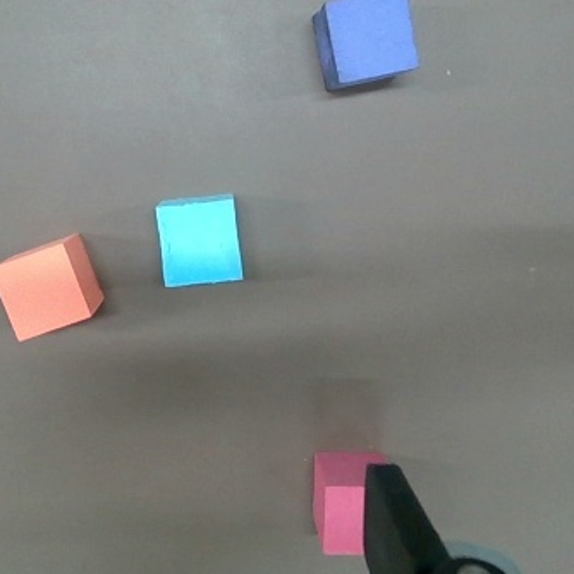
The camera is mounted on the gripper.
Would taping a card over the left half of the image leave the orange cube located at column 48, row 287 mostly uncovered?
no
If a scanner moves across this frame right to left, which of the grainy sky-blue foam cube located at column 198, row 227 or the orange cube located at column 48, row 287 gets scanned earlier?
the grainy sky-blue foam cube
